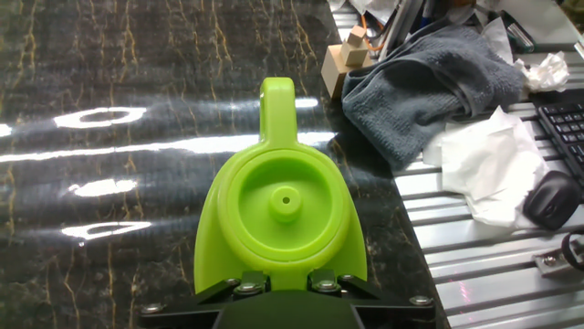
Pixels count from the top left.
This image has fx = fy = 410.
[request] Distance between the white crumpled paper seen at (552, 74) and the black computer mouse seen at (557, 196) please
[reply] 24.8 cm
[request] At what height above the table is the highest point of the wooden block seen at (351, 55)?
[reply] 9.1 cm
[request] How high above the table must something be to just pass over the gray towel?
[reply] 10.0 cm
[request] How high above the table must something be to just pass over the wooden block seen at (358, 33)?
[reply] 11.0 cm
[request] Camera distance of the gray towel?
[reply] 63.7 cm
